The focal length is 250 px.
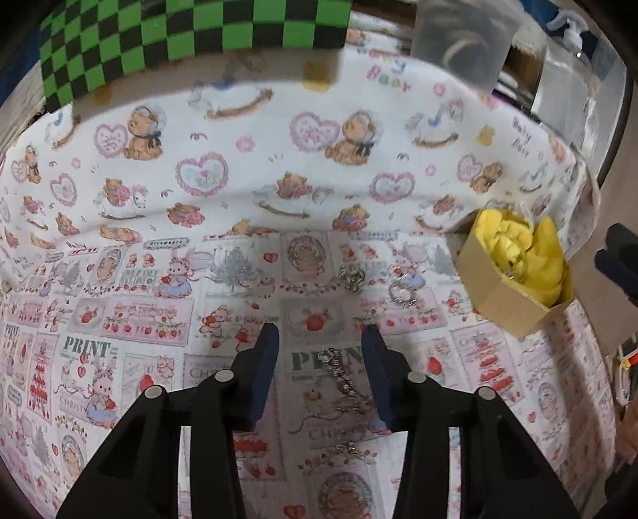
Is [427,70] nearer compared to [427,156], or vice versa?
[427,70]

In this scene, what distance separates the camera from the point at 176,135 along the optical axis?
113mm

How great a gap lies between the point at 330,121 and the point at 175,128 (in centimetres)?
9.3

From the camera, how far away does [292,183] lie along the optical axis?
0.508ft

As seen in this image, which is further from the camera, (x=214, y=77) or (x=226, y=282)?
(x=226, y=282)

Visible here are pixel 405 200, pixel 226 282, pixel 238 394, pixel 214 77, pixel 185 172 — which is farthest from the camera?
pixel 405 200

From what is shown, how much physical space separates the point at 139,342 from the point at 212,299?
0.059 meters

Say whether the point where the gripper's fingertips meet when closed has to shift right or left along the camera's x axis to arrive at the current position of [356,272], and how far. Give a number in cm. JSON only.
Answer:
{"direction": "right", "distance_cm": 2.9}

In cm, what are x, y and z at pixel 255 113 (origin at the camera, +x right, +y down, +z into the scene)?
(-3.4, -8.5, 11.5)

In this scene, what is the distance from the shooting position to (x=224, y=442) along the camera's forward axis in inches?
1.89

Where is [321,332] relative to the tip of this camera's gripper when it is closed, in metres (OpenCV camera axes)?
(0.003, 0.006, 0.015)

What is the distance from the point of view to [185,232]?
17.7cm

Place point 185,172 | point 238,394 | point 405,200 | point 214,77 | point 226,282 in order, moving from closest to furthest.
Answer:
1. point 238,394
2. point 214,77
3. point 185,172
4. point 226,282
5. point 405,200

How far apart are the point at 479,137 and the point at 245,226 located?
0.651 ft

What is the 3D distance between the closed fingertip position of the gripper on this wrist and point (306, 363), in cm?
2.2

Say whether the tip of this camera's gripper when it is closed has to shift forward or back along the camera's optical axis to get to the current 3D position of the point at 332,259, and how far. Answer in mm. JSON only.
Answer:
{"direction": "forward", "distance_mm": 52}

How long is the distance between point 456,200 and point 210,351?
22.4cm

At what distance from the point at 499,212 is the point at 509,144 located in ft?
0.228

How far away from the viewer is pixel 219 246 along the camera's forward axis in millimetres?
178

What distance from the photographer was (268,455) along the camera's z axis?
9.6cm

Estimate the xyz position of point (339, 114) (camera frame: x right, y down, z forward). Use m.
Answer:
(0.013, -0.088, 0.122)

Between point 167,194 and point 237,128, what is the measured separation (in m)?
0.069

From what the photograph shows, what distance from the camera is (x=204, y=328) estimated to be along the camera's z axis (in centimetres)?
13.7

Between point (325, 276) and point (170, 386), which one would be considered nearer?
point (170, 386)

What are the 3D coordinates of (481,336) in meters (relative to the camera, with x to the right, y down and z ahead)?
(0.125, 0.053, 0.150)

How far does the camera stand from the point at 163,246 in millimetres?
172

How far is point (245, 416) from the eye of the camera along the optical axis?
0.063m
